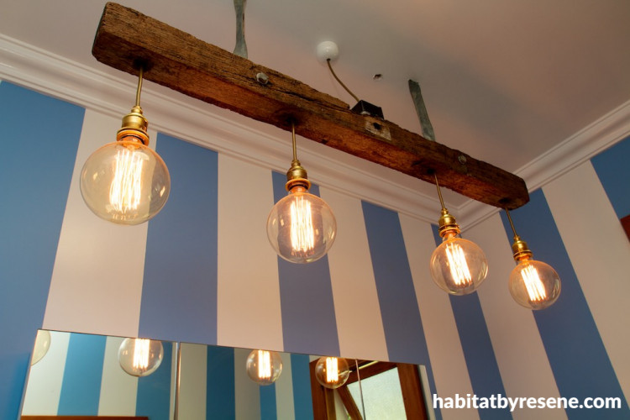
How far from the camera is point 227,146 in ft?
6.91

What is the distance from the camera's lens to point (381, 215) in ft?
8.38

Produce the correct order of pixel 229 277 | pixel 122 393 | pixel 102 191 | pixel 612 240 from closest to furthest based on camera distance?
pixel 102 191
pixel 122 393
pixel 229 277
pixel 612 240

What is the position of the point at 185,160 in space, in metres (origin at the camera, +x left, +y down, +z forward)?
(0.57, -0.21, 1.96)

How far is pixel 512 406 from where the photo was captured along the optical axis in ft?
7.62

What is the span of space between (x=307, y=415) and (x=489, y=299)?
1.38 metres

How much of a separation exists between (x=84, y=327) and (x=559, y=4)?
205 centimetres

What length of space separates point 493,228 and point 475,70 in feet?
3.56

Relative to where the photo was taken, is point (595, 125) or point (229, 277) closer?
point (229, 277)

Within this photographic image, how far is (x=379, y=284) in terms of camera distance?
2.27 m

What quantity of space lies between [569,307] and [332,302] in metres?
1.21

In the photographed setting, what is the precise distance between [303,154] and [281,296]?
0.76m

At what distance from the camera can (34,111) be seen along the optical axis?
169 centimetres

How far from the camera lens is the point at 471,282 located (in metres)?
1.40

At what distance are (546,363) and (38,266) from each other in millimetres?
2285

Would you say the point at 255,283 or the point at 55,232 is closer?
the point at 55,232

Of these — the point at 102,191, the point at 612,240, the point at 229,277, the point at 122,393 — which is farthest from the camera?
the point at 612,240

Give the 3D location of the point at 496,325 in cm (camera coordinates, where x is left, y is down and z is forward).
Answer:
(-102, 65, 252)

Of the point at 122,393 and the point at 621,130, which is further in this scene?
the point at 621,130

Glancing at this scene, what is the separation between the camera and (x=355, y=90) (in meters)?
2.01

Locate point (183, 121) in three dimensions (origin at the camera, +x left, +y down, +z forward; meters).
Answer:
(0.58, -0.39, 2.00)

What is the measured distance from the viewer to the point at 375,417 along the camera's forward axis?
191cm

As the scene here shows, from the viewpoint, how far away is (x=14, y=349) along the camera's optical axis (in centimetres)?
130
